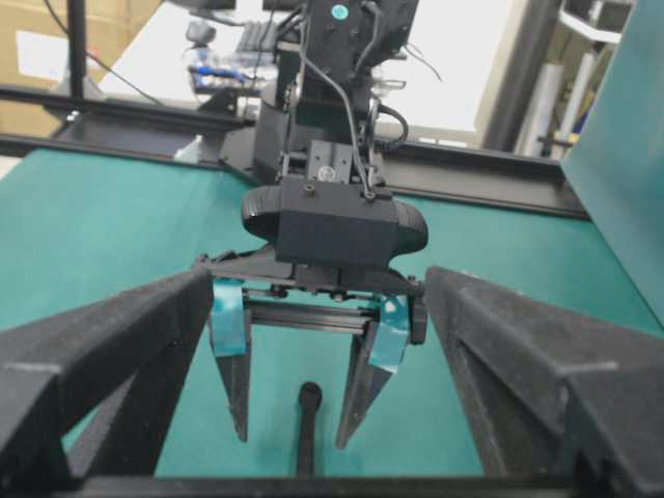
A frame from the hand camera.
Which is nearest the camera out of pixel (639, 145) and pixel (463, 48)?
pixel (639, 145)
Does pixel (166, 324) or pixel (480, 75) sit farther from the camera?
pixel (480, 75)
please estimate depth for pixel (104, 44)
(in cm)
220 centimetres
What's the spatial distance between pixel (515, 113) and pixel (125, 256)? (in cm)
237 centimetres
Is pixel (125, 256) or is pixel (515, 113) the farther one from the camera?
pixel (515, 113)
